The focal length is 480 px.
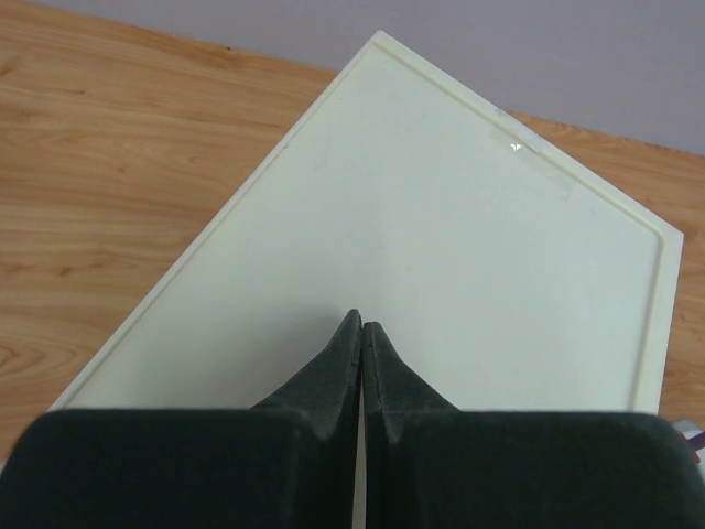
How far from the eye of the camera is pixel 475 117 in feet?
0.679

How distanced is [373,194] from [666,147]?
26.32 inches

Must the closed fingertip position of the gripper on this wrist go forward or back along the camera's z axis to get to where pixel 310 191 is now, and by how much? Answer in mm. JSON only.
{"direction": "forward", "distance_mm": 19}

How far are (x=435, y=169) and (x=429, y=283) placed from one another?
50 mm

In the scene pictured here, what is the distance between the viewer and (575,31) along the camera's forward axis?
48.9 cm

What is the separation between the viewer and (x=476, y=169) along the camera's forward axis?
0.195 meters

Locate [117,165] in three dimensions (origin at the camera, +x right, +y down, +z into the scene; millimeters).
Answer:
(-199, -84, 409)

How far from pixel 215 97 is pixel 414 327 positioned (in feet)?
1.284

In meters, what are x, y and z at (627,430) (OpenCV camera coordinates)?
(0.020, 0.012, 0.033)

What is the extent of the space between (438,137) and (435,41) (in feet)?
1.175

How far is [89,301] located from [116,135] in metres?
0.154

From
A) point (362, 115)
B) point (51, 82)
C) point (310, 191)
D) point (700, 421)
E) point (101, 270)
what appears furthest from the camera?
point (700, 421)

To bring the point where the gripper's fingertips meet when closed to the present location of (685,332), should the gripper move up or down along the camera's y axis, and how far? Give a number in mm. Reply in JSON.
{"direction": "down", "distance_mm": 57}

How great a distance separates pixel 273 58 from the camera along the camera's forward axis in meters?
0.511

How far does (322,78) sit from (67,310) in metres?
0.338

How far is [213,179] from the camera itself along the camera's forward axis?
0.430 metres

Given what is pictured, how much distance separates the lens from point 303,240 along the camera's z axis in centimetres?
16.0

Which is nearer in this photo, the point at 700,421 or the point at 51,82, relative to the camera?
the point at 51,82

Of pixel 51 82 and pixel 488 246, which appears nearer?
pixel 488 246

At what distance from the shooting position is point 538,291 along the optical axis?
179 mm

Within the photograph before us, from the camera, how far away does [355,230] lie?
167mm

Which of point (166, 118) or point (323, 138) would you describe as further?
point (166, 118)

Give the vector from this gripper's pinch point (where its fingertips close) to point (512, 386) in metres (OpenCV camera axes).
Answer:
(0.050, 0.021, 0.010)

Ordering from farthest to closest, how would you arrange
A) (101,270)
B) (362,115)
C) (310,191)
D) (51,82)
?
(51,82) > (101,270) > (362,115) > (310,191)

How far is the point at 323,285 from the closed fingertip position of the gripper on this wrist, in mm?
20

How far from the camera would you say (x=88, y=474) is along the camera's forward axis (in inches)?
1.25

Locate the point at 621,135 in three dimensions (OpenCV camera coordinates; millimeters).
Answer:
(370, -178, 637)
